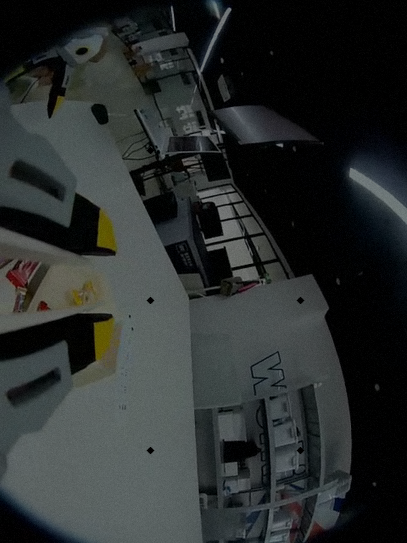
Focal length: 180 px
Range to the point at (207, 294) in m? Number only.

2.77

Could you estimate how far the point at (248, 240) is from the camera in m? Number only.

4.08

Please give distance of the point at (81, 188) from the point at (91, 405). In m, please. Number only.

0.43

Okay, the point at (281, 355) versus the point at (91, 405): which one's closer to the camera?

point at (91, 405)

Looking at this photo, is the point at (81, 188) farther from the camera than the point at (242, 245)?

no

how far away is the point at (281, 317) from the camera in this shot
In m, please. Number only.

2.22

